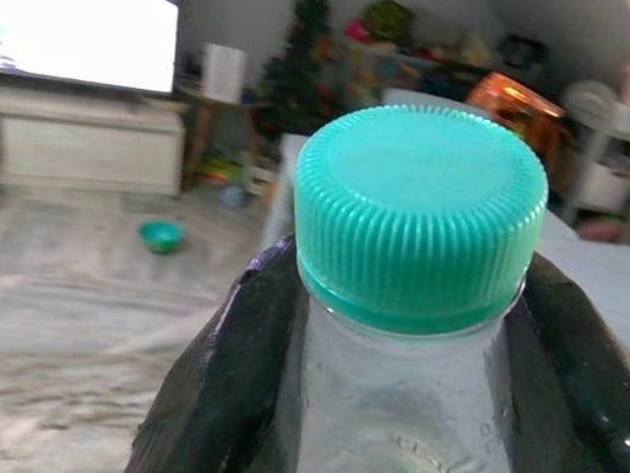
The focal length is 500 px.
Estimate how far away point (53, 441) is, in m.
0.949
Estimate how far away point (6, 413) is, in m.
0.979
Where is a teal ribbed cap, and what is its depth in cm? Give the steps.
Position in the image: (420, 200)
Endpoints: (295, 210), (539, 230)
Size in the image = sqrt((539 - 295)**2 + (230 - 210)**2) = 245 px
Real size ~ 3.2 cm
Distance from the camera = focal length * real size / size in the image = 500 * 3.2 / 245 = 6.5 cm
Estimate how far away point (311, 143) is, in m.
0.072
